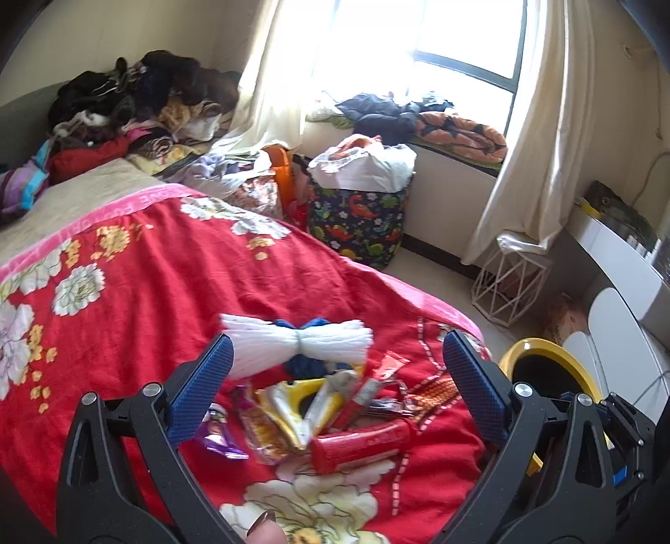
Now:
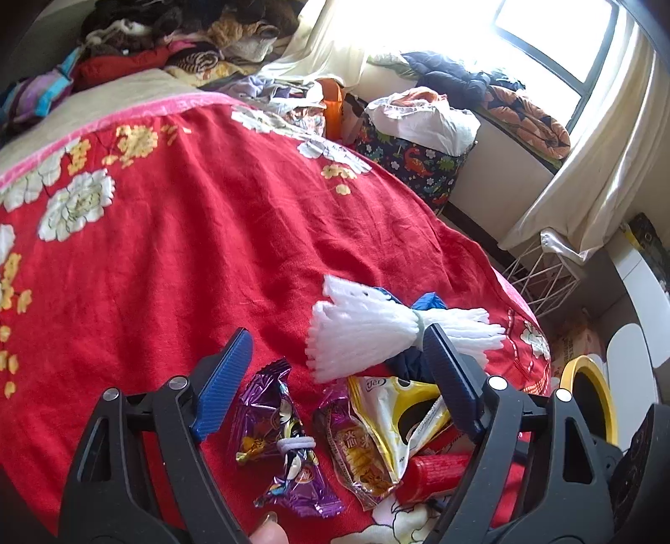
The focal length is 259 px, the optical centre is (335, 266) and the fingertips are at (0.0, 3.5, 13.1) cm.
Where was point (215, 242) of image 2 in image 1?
[171, 307]
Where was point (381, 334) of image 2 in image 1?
[264, 345]
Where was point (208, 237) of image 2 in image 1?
[166, 304]
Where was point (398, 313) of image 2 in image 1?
[276, 331]
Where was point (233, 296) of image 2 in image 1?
[182, 336]
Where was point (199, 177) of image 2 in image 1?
[160, 265]
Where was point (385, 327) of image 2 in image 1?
[265, 340]
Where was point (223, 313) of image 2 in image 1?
[177, 346]
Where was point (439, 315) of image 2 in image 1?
[316, 329]
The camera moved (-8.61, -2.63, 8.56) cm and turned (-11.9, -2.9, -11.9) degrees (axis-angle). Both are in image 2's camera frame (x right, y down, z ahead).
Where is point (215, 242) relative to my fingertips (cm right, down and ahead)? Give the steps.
In image 1: (171, 307)
Lens distortion: too large to triangulate
Depth ≈ 16.7 cm
Right of the camera ≈ -8.4 cm
Down from the camera ≈ -1.6 cm
Offset = (right, down, depth) − fingertips = (-8.4, -1.6, 16.7) − (0.0, 3.5, 13.1) = (-8.4, -5.1, 3.6) cm
Between the fingers? no
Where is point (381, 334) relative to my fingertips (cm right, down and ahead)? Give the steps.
In image 1: (264, 345)
Lens distortion: too large to triangulate
Depth ≈ 13.5 cm
Right of the camera ≈ 2.5 cm
Down from the camera ≈ 3.7 cm
Offset = (right, down, depth) − fingertips = (2.5, 3.7, 13.5) − (0.0, 3.5, 13.1) = (2.5, 0.2, 0.4) cm
Between the fingers? maybe
